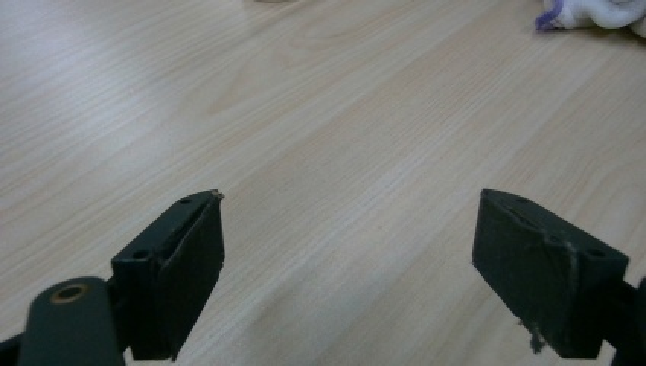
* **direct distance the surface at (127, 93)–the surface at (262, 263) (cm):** 14
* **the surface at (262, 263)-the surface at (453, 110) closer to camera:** surface at (262, 263)
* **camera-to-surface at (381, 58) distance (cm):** 21
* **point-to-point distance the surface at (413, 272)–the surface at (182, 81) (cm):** 17
